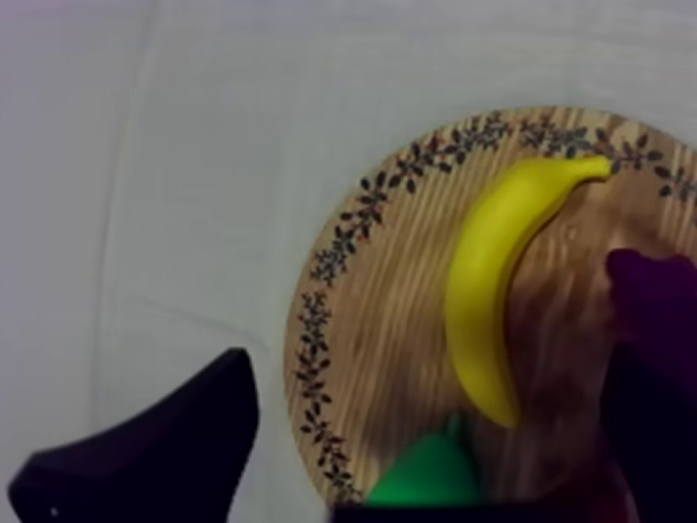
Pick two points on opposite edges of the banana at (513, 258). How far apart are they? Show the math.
Real span ≈ 13.4 cm
Edges: (464, 391), (550, 159)
Span in the image = sqrt((550 - 464)^2 + (391 - 159)^2) = 247 px
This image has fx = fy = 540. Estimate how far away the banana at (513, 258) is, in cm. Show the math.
Depth = focal length * real span / span in the image = 540 * 13.4 / 247 = 29.3 cm
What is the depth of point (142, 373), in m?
0.398
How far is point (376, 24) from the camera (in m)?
0.342
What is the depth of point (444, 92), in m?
0.326
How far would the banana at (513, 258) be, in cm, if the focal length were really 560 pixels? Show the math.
Depth = focal length * real span / span in the image = 560 * 13.4 / 247 = 30.4 cm
